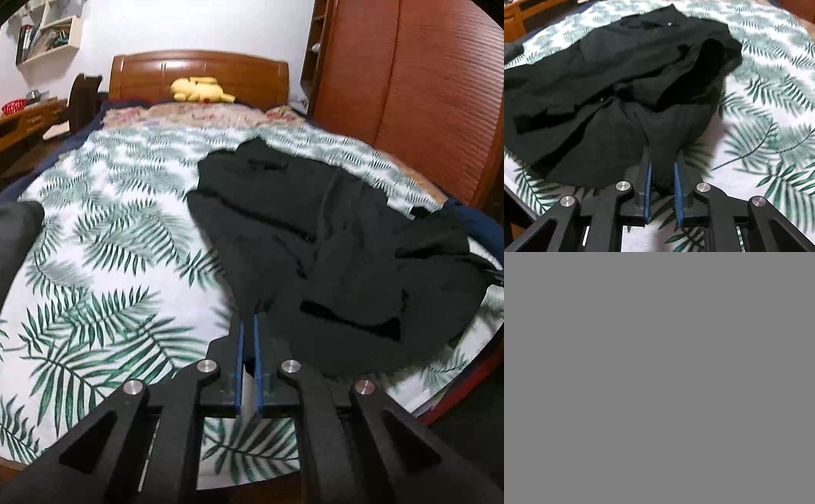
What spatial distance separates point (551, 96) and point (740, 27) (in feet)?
1.89

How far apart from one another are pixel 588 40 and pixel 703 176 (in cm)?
44.4

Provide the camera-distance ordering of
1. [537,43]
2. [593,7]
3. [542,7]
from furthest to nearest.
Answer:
[542,7], [593,7], [537,43]

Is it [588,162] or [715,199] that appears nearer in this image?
[715,199]

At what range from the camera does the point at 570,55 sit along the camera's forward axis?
0.39 meters

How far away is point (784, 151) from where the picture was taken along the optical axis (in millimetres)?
178

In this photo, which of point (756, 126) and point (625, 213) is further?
point (756, 126)

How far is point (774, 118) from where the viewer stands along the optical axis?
22.3 centimetres

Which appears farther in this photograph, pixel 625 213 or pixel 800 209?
pixel 800 209

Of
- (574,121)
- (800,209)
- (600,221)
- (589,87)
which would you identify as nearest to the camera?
(600,221)

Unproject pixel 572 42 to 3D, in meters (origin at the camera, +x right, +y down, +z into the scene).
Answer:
(-0.286, -0.263, 0.494)

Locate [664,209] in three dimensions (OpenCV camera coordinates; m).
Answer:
(0.004, 0.072, 0.144)

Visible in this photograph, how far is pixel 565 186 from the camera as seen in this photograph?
0.17 metres

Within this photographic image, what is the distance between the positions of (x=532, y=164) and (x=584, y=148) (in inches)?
2.71

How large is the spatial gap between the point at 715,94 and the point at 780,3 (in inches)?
60.23

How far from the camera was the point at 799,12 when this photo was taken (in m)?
0.73

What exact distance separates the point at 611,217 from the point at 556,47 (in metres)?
0.60

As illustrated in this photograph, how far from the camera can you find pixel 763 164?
0.17 metres

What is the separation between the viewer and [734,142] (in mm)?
195

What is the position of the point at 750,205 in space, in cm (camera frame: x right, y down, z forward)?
(3.8, 3.5, 6.5)

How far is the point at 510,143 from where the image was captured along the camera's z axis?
7.20 inches

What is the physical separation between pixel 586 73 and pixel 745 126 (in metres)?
0.25

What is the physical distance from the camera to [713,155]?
0.609 feet
